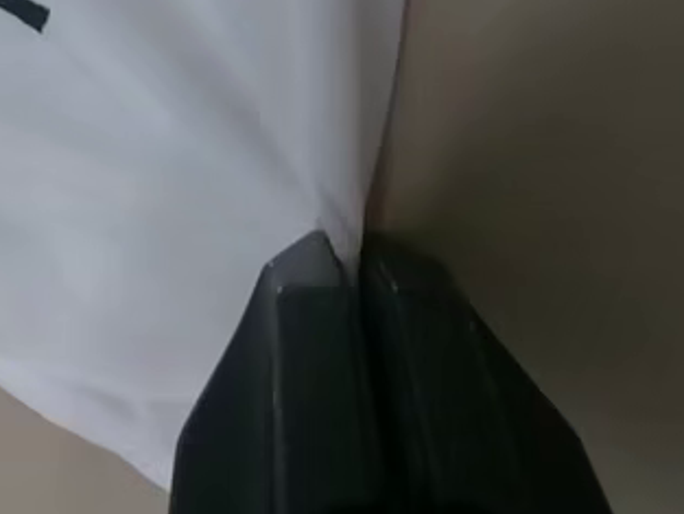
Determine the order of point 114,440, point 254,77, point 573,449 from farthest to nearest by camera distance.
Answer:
point 114,440 > point 254,77 > point 573,449

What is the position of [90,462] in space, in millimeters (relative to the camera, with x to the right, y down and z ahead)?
(-33, 27, 113)

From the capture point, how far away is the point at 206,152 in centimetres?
9.4

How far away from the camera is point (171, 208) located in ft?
0.324

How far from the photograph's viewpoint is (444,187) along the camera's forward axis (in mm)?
95

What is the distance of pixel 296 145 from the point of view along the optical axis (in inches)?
3.53

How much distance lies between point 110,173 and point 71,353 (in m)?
0.027

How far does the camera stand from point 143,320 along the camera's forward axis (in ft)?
0.349

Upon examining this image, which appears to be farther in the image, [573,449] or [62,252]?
[62,252]

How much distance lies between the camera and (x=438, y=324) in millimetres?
74

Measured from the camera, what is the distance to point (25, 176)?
0.106m

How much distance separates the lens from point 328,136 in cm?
8.8

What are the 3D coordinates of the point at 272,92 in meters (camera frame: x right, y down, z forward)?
(-0.007, -0.017, 0.090)

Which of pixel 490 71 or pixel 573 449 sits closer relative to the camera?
pixel 573 449

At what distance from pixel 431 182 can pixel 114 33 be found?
0.040 meters

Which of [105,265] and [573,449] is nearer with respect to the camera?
[573,449]

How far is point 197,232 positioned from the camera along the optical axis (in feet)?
0.323

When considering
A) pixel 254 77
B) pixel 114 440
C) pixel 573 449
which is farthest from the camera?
pixel 114 440

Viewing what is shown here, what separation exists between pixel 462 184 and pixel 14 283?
0.060 m

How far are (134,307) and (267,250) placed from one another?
0.86 inches

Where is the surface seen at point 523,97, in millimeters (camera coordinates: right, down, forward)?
(18, -17, 90)

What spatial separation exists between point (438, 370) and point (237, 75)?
4.0cm
